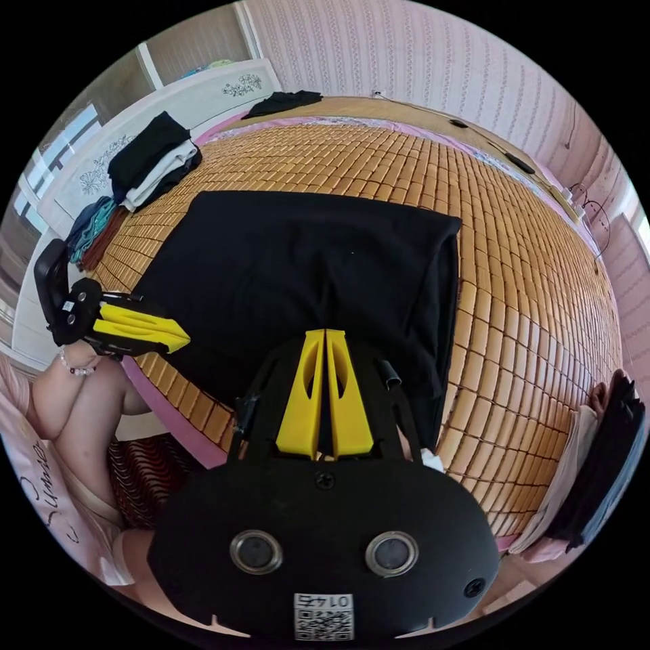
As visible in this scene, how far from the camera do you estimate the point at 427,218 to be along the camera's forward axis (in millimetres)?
198

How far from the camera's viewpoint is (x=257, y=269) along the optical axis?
0.204 m

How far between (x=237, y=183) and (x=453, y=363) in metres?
0.480

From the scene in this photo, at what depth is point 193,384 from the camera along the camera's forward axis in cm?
17.4

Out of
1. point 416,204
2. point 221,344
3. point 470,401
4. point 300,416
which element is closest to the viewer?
point 300,416

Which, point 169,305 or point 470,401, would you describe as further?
point 169,305

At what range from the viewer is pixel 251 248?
0.709 ft

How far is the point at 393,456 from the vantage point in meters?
0.053

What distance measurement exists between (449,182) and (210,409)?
511 mm

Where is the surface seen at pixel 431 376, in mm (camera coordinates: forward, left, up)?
(144, -90, -39)

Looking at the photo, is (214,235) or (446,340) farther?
(214,235)

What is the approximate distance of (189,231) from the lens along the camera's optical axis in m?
0.245

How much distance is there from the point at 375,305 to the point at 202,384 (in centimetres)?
19.5

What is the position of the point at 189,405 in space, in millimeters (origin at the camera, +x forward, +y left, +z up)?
(166, 150, -81)

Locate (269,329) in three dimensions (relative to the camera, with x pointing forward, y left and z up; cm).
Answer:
(18.0, 5.6, 0.2)

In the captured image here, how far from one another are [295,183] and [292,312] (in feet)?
0.863

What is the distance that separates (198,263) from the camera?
0.220 metres

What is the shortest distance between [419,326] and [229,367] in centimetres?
18.7

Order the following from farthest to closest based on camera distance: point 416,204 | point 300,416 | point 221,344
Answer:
point 416,204 > point 221,344 > point 300,416

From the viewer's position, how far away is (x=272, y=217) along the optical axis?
0.756 ft

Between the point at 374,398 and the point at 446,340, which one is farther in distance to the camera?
the point at 446,340

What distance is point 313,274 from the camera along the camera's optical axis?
19.3 cm

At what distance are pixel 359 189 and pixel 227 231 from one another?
0.215m
